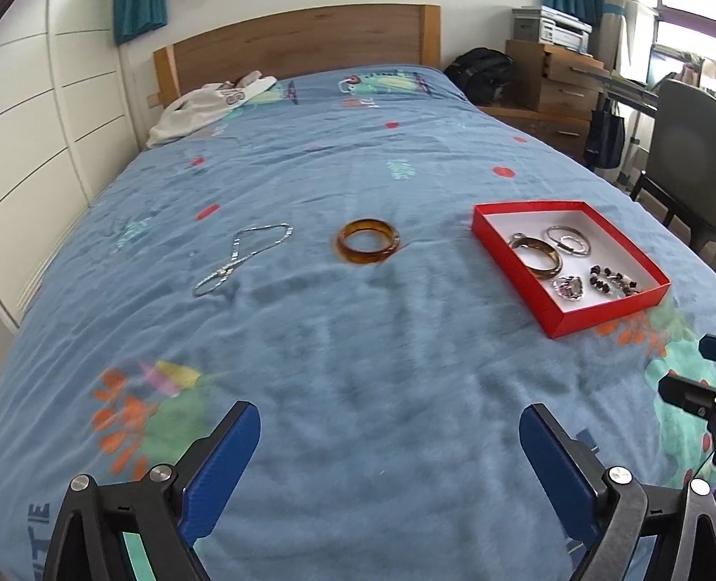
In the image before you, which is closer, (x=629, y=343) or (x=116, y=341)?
(x=629, y=343)

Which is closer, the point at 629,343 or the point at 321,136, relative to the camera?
the point at 629,343

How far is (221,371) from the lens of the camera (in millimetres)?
287

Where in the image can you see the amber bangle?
(368, 242)

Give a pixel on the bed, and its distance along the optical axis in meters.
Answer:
(383, 375), 0.272 meters

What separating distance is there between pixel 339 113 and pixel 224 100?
58.0cm

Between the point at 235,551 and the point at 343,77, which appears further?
the point at 343,77

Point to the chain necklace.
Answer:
(239,258)

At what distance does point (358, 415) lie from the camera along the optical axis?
0.250 meters

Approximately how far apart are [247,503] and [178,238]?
414 mm

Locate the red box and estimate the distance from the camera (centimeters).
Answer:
(568,264), 35.5 centimeters

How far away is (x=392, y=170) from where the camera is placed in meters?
0.576

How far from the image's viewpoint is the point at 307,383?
0.275 m

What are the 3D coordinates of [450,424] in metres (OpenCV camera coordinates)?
(0.071, 0.105, 0.233)

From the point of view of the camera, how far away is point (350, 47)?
1389mm

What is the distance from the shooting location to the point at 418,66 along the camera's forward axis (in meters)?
1.317

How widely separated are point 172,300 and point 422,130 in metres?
0.708

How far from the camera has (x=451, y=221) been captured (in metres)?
0.427

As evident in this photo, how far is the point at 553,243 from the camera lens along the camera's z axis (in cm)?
39.0

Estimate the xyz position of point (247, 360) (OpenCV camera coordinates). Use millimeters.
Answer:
(-106, 65, 294)

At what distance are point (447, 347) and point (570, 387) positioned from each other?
0.121 metres
